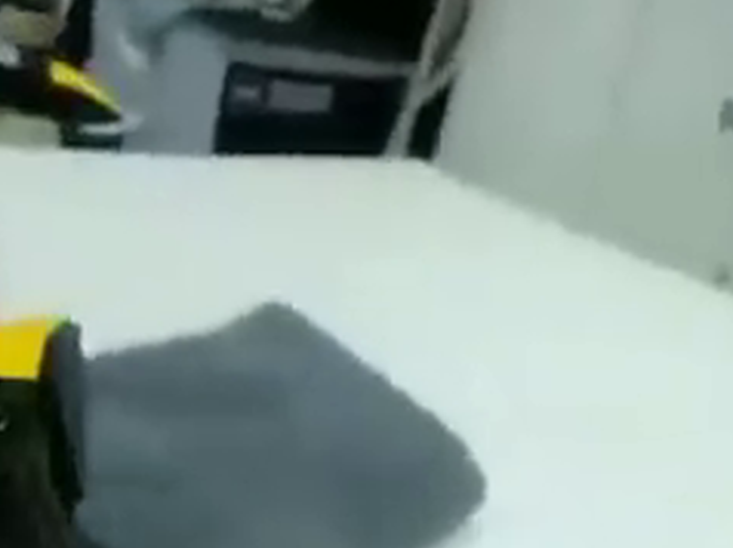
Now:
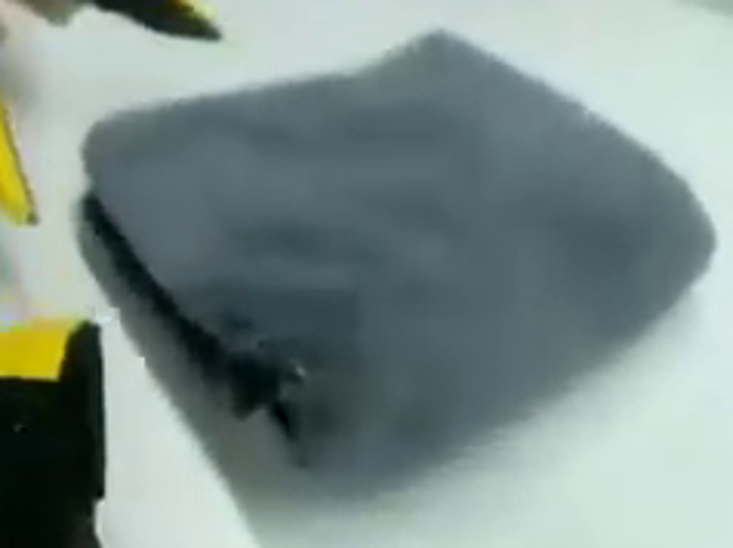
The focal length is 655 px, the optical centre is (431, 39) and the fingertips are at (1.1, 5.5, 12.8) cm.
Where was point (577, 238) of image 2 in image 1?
[365, 487]
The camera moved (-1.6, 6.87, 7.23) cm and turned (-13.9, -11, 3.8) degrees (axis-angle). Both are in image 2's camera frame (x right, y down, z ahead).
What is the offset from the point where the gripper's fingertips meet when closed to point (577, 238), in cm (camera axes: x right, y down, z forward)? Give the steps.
In image 1: (365, 487)
Lens distortion: too large to triangulate
Depth by eye ≈ 21.1 cm
Right of the camera ≈ 5.0 cm
Down from the camera ≈ 6.8 cm
Offset = (right, down, depth) - fingertips = (5.0, 6.8, 21.1) - (1.1, 5.5, 12.8) = (3.9, 1.3, 8.3) cm
Between the fingers? no
